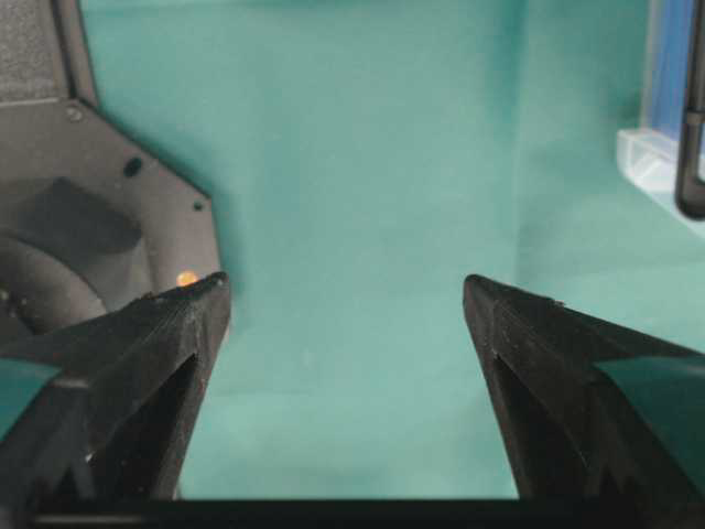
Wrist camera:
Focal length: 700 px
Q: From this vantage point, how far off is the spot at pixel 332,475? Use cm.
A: 50.9 cm
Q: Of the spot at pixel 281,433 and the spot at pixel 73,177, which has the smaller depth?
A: The spot at pixel 73,177
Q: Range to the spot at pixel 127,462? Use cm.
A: 12.8 cm
